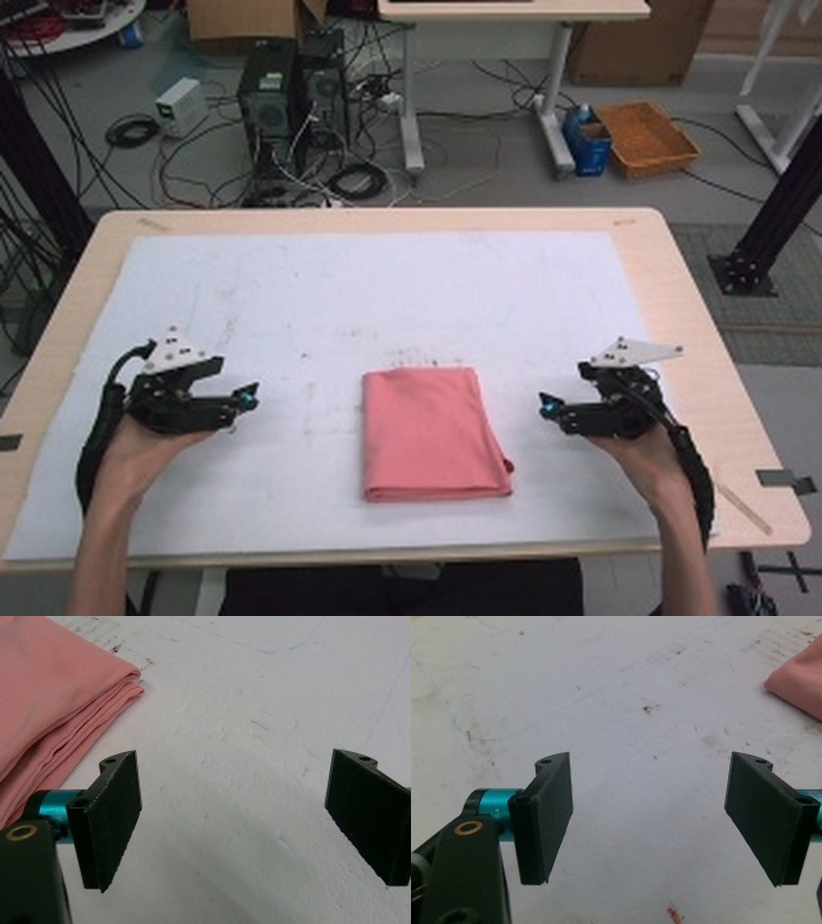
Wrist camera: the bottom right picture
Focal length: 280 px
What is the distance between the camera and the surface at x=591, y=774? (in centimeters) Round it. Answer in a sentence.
That's 18 centimeters.
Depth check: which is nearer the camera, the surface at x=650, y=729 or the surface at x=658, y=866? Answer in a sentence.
The surface at x=658, y=866 is nearer.
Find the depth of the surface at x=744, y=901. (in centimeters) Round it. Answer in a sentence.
The surface at x=744, y=901 sits about 13 centimeters away.
